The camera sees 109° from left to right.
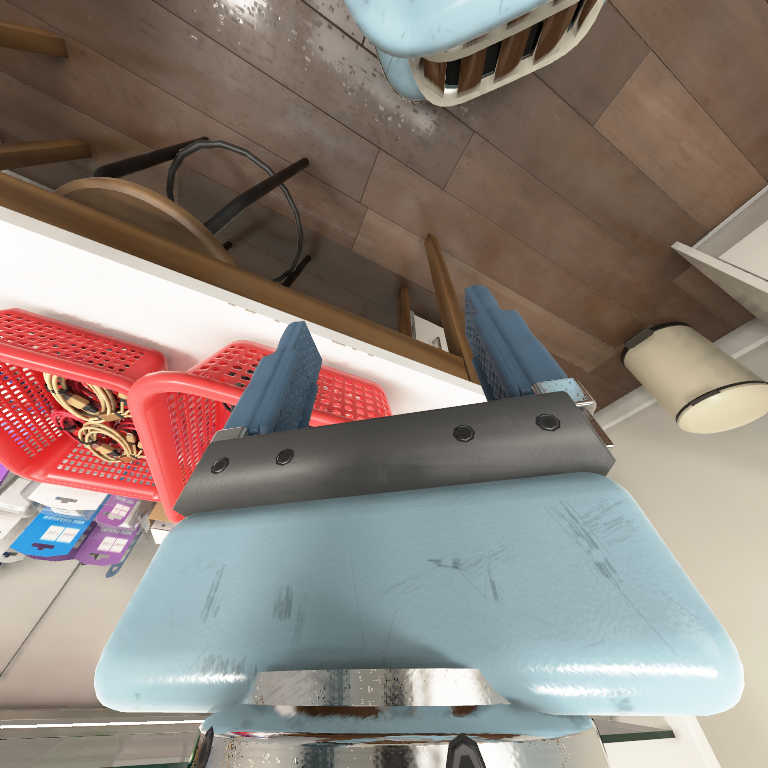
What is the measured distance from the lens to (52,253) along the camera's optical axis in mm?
233

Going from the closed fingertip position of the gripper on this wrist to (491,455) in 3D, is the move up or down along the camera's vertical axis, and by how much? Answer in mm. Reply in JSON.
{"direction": "down", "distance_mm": 46}

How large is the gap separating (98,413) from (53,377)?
0.209ft

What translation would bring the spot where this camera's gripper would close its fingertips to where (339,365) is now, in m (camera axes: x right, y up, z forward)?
(-0.052, -0.010, 0.163)

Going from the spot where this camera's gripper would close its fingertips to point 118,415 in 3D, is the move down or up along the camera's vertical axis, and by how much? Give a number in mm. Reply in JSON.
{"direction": "down", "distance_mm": 68}

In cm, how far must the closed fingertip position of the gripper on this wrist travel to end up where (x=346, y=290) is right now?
94.9

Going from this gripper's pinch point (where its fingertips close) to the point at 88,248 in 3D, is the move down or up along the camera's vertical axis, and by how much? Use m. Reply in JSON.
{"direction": "up", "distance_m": 0.085}

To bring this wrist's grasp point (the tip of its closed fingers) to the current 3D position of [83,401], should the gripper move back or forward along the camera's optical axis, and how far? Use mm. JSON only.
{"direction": "forward", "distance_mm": 162}

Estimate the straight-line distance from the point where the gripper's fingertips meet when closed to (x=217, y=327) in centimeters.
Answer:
21.9

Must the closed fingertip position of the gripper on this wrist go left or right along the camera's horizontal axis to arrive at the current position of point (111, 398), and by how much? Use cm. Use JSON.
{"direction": "left", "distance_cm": 31.4}

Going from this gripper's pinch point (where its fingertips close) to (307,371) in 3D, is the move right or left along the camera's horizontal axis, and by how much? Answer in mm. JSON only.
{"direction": "left", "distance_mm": 41}

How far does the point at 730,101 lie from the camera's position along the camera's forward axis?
2.176 ft

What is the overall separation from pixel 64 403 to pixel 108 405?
1.92 inches

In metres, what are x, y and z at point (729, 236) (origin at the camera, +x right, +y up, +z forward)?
(1.030, 0.440, 0.815)

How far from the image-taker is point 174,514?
0.385 meters

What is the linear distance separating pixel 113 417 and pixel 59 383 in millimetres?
59

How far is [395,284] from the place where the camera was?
100.9cm

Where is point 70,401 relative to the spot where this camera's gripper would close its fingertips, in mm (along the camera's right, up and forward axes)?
(-355, -51, 158)

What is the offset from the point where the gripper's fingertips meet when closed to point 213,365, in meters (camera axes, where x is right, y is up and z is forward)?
(-0.150, -0.015, 0.088)

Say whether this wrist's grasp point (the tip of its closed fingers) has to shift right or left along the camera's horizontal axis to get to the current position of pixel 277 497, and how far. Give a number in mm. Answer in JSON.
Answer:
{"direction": "left", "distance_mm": 25}
